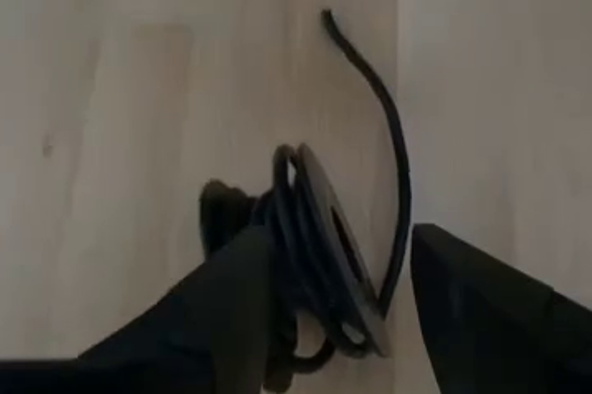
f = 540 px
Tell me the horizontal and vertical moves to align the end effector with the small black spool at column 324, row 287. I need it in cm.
0.2 cm to the left; 2.8 cm down.

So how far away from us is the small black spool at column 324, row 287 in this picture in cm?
14.6 cm.

